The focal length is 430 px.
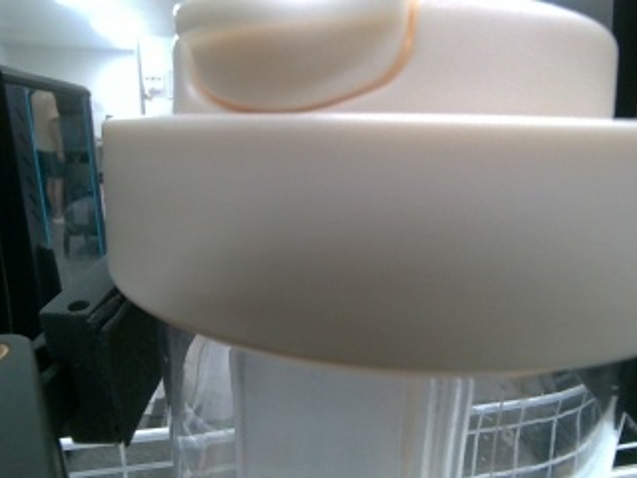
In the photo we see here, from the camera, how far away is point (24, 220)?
3.511 feet

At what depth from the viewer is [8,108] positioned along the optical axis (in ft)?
3.336

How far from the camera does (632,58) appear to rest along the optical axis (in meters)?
1.134

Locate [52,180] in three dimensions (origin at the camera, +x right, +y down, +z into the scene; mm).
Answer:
(-762, -168, 1235)

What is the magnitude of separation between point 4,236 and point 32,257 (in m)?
0.105

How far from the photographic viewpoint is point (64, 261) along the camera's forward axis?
1.284 m

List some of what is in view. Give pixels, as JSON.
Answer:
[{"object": "lid", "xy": [417, 218]}]

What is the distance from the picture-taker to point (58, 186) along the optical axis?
127.4cm

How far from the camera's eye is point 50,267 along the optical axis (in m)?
1.189

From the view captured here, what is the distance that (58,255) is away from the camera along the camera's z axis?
1.245m

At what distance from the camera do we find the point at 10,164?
1.017 metres

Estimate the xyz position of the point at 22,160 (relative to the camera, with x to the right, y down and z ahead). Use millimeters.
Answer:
(-734, -195, 1069)
